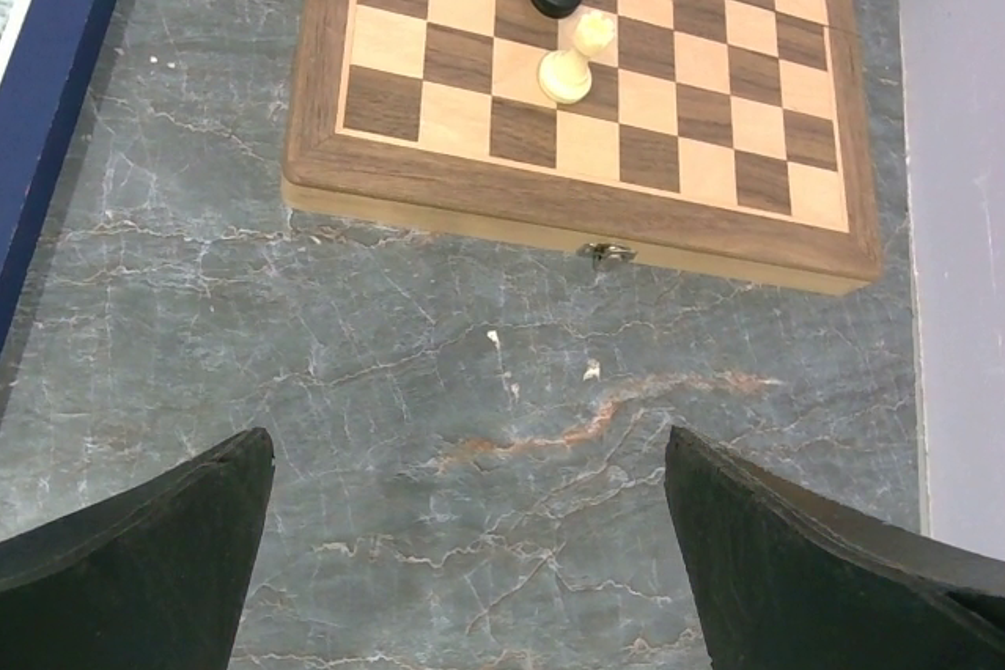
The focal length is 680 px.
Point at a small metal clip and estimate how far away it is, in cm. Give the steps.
Position in the image: (606, 255)
Edges: (581, 256), (634, 256)
Apparent span = 634 - 581 = 53 px
Real span ≈ 2.4 cm
Depth = focal length × real span / apparent span = 680 × 2.4 / 53 = 30.8 cm
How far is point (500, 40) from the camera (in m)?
0.30
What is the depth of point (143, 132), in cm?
27.4
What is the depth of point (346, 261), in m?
0.29
